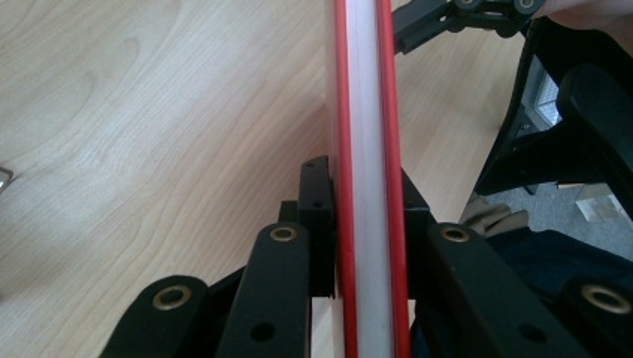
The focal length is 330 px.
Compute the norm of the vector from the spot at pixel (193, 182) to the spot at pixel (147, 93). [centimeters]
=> 8cm
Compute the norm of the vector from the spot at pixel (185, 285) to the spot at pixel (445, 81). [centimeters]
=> 40cm
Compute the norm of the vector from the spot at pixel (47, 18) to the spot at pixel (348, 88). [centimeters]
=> 27cm
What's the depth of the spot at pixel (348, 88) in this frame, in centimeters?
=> 7cm
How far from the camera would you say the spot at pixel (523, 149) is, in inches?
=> 19in
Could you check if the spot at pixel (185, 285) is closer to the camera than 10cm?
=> yes
